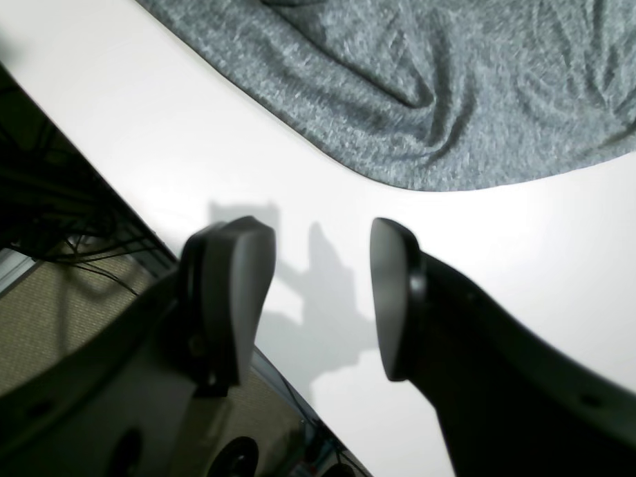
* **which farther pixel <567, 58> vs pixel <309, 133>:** Pixel <567, 58>.
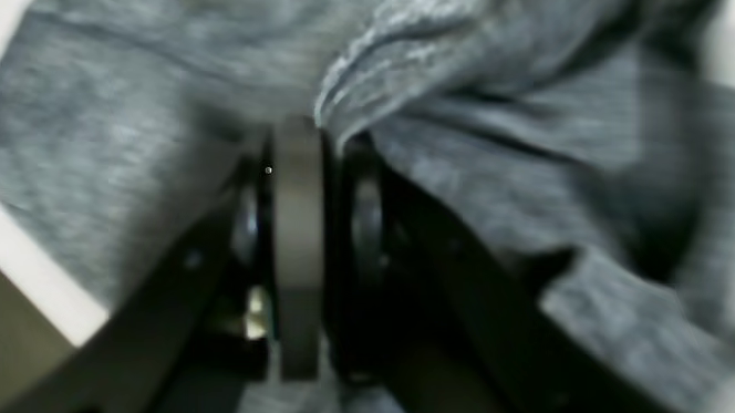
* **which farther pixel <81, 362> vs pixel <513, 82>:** Pixel <513, 82>.
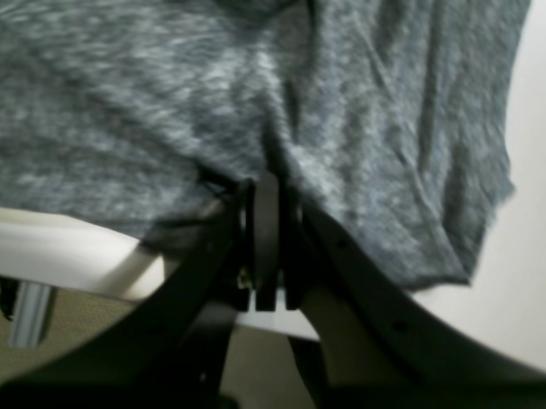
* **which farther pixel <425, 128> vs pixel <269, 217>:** Pixel <425, 128>.
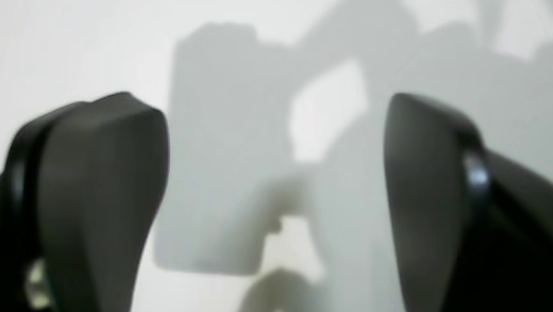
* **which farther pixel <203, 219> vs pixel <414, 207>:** Pixel <203, 219>.
